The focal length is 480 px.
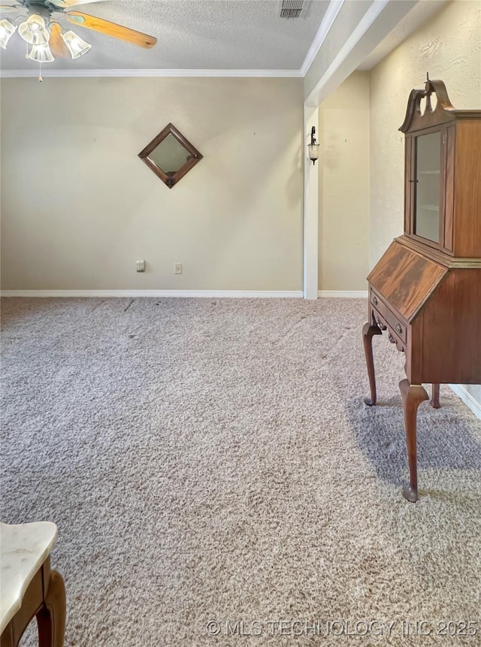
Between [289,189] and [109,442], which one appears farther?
[289,189]

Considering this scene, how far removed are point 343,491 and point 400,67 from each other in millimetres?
3623

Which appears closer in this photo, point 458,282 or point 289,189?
point 458,282

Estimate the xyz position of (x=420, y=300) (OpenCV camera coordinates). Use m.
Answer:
(0.68, -0.09, 1.80)

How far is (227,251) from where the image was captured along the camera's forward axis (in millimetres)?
5289

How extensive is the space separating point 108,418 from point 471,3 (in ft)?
10.1

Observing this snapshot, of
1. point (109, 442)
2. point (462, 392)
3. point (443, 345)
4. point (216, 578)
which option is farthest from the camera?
point (462, 392)

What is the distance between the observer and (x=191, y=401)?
275 centimetres

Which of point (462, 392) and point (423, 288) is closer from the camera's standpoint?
point (423, 288)

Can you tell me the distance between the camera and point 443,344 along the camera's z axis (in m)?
1.79

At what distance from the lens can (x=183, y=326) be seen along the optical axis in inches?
167

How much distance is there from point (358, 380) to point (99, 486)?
1715 mm

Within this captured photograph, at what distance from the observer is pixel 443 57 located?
10.2ft

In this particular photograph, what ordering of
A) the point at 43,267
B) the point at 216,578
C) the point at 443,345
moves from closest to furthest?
the point at 216,578
the point at 443,345
the point at 43,267

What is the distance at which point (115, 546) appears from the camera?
163 cm

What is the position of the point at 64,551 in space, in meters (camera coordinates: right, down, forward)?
(-0.60, 0.77, 1.61)

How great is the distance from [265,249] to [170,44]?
2173 mm

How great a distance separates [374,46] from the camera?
275 cm

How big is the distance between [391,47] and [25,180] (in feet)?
12.8

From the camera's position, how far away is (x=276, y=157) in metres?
5.07

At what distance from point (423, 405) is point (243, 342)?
1532 millimetres

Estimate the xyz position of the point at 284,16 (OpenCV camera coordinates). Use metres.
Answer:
(0.31, -2.16, 3.34)

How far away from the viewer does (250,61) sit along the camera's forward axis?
4512mm
